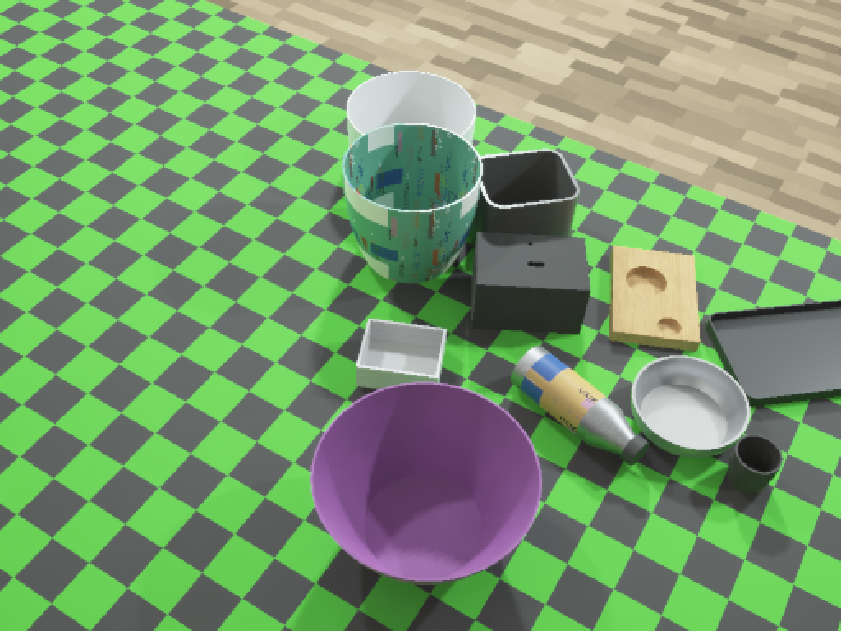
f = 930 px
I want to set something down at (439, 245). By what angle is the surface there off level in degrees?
~82°
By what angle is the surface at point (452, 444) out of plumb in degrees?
~27°
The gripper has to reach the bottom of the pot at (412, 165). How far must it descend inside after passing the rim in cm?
~13.2 centimeters
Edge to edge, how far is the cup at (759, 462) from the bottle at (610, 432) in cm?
~8.1 centimeters
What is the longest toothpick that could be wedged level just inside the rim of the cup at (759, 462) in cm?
~4.2 centimeters
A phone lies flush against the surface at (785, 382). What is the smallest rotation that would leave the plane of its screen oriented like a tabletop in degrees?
~0°
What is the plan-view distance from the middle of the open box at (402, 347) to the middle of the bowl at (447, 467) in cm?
~19.9 centimeters
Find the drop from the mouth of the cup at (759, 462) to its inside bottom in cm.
~4.2 centimeters
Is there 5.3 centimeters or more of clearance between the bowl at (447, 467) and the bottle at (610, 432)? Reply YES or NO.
YES
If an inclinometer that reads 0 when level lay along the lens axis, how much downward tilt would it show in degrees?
~48°
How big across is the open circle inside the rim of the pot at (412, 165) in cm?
~15.6 centimeters
